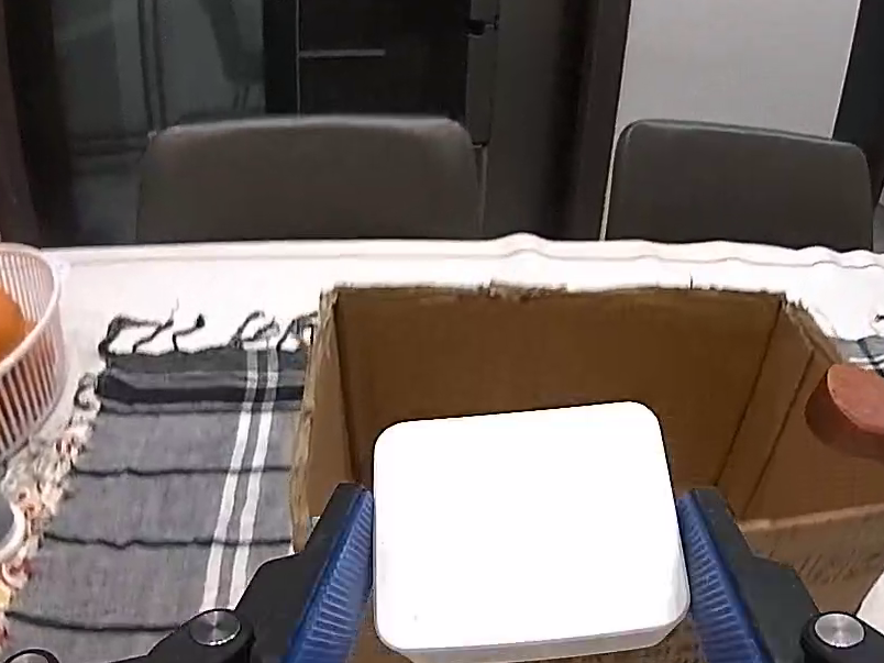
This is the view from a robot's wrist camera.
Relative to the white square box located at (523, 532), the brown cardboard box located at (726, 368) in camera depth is farther.
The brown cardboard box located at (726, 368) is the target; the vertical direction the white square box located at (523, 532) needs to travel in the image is up.
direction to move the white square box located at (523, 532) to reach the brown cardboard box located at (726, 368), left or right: right
